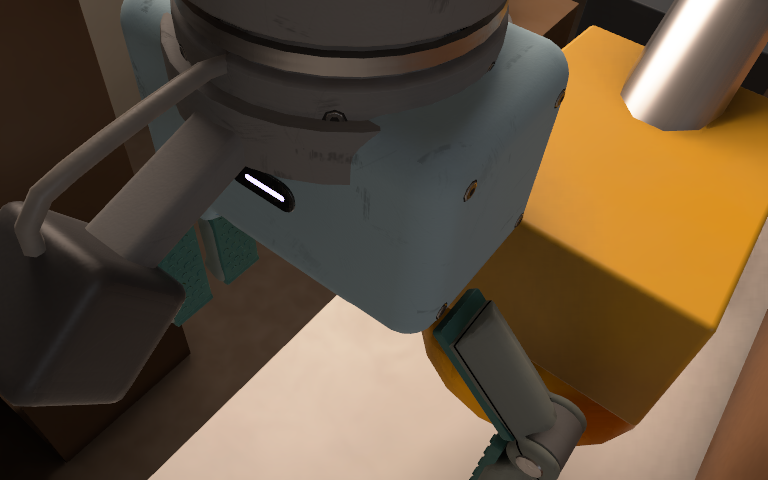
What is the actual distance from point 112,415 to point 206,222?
1003 mm

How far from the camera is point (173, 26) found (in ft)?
0.393

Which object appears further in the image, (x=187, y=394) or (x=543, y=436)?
(x=187, y=394)

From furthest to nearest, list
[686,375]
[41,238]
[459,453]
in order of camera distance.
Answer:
[686,375], [459,453], [41,238]

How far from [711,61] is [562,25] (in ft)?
3.537

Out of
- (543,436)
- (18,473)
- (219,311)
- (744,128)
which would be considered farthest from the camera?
(219,311)

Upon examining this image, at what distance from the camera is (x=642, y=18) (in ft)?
1.715

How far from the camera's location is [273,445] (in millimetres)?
352

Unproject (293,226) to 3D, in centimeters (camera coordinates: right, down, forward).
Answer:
(-1.9, -0.3, 13.4)

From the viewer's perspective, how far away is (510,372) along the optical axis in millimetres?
159

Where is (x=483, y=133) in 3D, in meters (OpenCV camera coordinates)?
(0.017, -0.018, 0.107)

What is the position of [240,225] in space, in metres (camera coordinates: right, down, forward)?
(-0.034, -0.003, 0.150)

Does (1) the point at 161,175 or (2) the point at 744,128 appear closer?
(1) the point at 161,175

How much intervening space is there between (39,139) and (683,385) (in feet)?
2.221

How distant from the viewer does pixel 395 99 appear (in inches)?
4.09

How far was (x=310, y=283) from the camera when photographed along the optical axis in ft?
4.373

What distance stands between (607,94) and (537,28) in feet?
3.314

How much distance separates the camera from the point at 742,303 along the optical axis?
439 mm

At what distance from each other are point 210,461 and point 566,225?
0.833 ft

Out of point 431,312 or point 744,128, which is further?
point 744,128

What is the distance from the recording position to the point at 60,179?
8.8cm

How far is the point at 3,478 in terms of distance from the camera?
40.88 inches

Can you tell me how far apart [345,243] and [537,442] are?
0.080 metres
